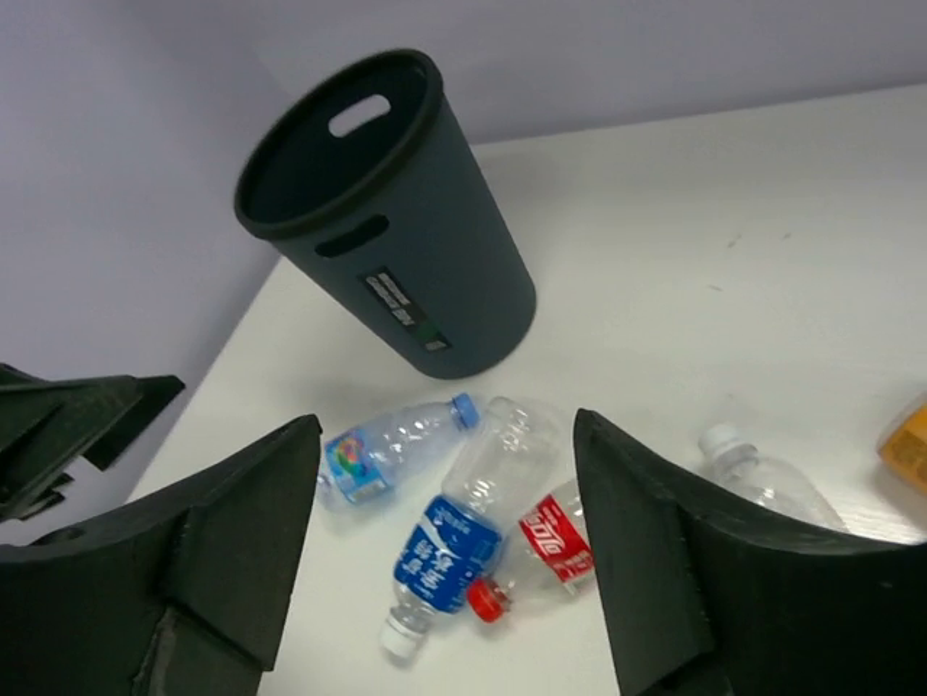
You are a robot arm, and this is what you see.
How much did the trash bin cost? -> The photo can't show what the bin cost, so I can't tell.
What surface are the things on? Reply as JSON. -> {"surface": "plain white surface"}
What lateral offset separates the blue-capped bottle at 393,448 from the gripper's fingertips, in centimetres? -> 5.9 centimetres to the left
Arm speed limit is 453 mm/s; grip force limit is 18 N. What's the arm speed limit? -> The arm speed limit is 453 mm/s.
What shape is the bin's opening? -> Round, with a thick rim.
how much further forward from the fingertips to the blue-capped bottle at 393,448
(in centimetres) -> about 18.3 centimetres
